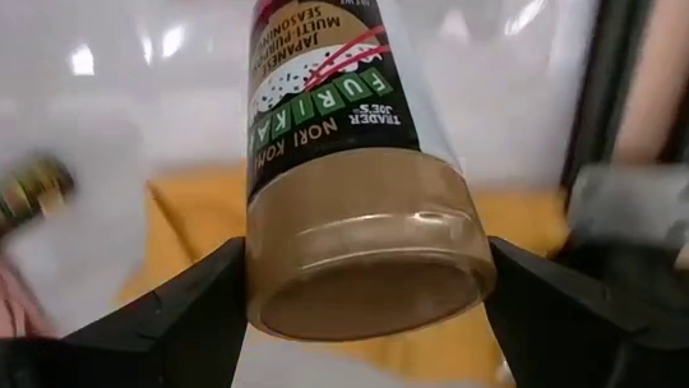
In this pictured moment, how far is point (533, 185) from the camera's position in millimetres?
301

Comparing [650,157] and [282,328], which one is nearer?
[282,328]

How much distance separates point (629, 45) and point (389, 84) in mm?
211

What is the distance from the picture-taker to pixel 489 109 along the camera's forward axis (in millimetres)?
280

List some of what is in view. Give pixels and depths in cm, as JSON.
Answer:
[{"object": "tan-topped furikake jar", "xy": [355, 170], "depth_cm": 8.8}]

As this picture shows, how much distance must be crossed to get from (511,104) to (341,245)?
23.6 centimetres

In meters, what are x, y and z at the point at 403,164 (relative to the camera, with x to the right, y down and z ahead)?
(0.013, -0.006, 0.090)

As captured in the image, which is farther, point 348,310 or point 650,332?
point 348,310

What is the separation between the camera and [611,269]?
0.26 metres

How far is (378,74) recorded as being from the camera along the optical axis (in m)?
0.10

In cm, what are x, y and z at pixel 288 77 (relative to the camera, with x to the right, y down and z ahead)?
(-1.5, -3.1, 10.9)

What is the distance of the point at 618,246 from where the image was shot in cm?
27.1

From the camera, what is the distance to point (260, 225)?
9.1 cm

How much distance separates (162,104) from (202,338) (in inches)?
11.71

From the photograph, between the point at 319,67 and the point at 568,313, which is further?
the point at 319,67

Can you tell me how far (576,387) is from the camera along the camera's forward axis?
0.234 ft

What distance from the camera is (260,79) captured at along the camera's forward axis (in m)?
0.12

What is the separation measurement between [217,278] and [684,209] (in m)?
0.31
